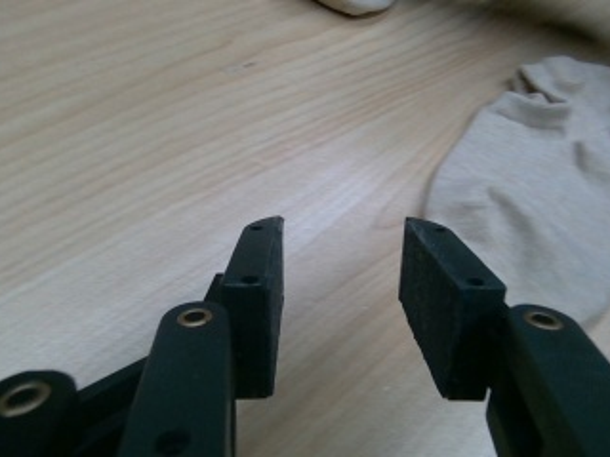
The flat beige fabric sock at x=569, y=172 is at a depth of 19.0 cm.
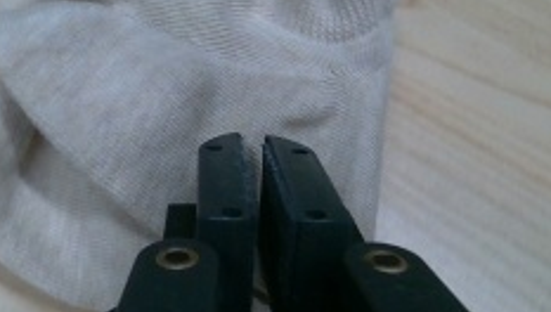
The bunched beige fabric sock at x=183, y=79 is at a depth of 9.6 cm.
